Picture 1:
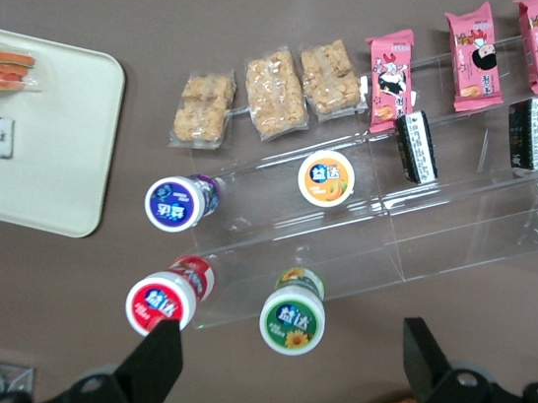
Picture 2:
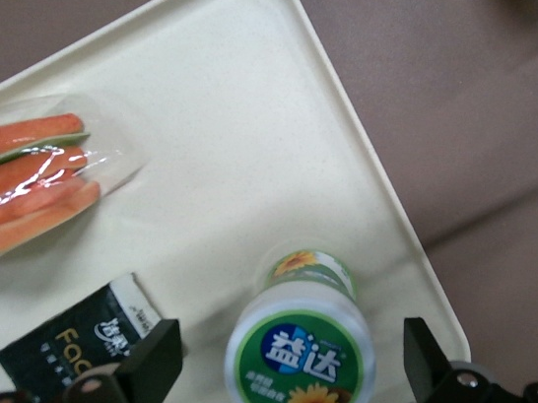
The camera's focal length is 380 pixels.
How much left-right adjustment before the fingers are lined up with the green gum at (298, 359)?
0.3 cm to the right or so.

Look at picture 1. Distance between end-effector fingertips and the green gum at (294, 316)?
I'd put it at 16.7 cm.

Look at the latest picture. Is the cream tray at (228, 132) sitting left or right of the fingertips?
For the cream tray at (228, 132), it's left.

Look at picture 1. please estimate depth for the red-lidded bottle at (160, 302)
I'd say 31.7 cm.

